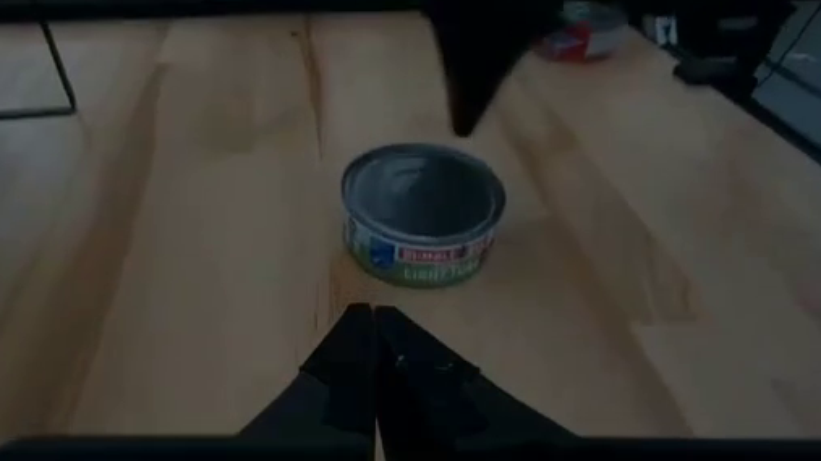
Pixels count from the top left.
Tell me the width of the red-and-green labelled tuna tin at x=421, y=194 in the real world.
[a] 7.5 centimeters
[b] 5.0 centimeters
a
